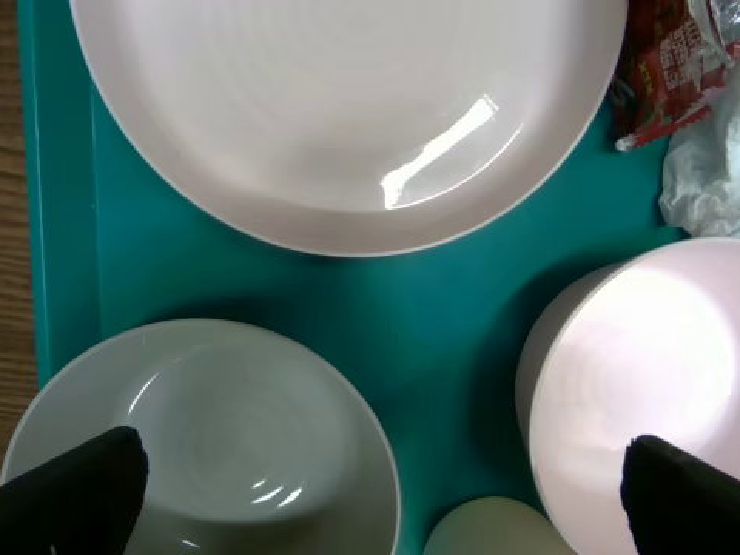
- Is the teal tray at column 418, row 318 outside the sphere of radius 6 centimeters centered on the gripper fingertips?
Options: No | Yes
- Yes
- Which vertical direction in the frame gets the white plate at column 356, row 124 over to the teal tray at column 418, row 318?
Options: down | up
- down
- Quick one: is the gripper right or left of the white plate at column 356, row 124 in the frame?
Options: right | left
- right
